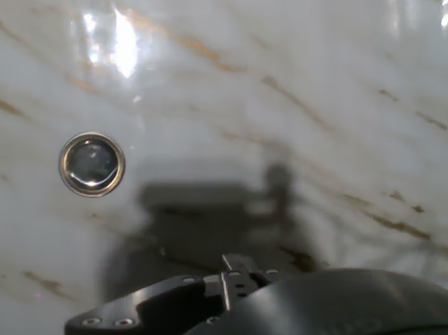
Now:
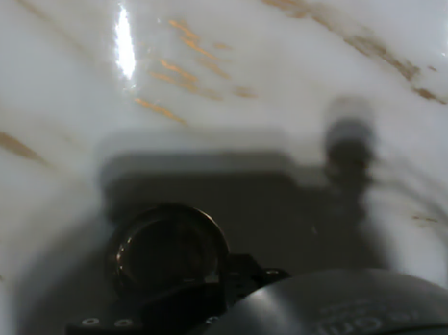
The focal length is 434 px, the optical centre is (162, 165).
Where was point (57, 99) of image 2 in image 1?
[28, 83]
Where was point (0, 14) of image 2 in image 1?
out of view
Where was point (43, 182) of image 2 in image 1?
[24, 127]
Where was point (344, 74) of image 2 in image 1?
[178, 61]
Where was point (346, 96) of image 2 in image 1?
[180, 72]
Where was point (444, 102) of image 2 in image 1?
[234, 72]
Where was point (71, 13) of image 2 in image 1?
[32, 39]
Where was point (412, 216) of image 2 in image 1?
[224, 135]
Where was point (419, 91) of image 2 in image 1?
[219, 67]
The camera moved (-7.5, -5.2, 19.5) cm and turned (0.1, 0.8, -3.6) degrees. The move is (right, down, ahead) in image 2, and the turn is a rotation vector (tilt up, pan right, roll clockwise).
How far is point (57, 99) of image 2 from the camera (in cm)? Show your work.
Match in image 1: (28, 83)
Lens distortion: small
With the camera's turn undone = (28, 83) rotated by (-0.1, -0.8, 3.6) degrees = (27, 75)
Shift in x = 27 - 57 = -30 px
Pixels from centre = 27 - 162 = -135 px
Depth = (focal length * move right - pixels from centre * move ahead) / shift = (434 * (-7.5) - (-135) * 19.5) / (-30) = (-3255 - (-2632.5)) / (-30) = -622.5 / (-30) = 20.8 cm
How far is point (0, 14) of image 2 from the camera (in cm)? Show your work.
Match in image 1: out of view, so can't triangulate
Depth ~ 20.0 cm
